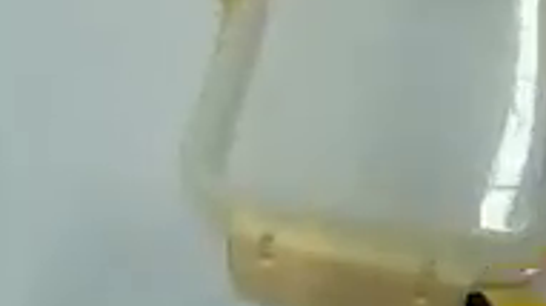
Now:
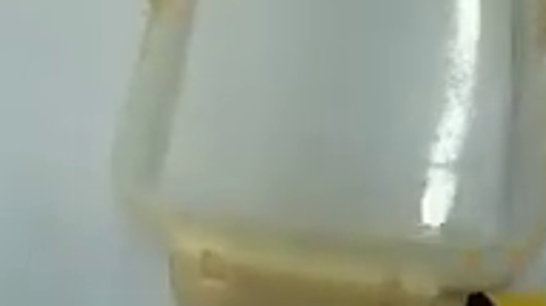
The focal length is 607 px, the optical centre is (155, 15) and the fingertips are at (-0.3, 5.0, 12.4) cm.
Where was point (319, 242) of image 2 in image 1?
[364, 229]
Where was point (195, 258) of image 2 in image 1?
[254, 241]
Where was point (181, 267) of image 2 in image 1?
[239, 249]
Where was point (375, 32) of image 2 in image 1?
[433, 40]
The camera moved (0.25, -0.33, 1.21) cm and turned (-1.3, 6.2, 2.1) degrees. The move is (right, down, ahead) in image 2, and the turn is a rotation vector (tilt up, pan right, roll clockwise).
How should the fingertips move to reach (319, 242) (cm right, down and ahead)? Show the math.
Match in image 1: (364, 229)
Lens distortion: too large to triangulate
Depth ~ 13.4 cm
Right of the camera ~ 3.9 cm
Down from the camera ~ 5.4 cm
Offset = (right, down, depth) - fingertips = (3.9, 5.4, 13.4) - (-0.3, 5.0, 12.4) = (4.2, 0.4, 1.0) cm
Would the fingertips close on that exact spot? maybe
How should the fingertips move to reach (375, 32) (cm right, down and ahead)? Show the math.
Match in image 1: (433, 40)
Lens distortion: too large to triangulate
Depth ~ 15.0 cm
Right of the camera ~ 5.7 cm
Down from the camera ~ 0.5 cm
Offset = (right, down, depth) - fingertips = (5.7, 0.5, 15.0) - (-0.3, 5.0, 12.4) = (6.0, -4.5, 2.6) cm
Would the fingertips close on that exact spot? no
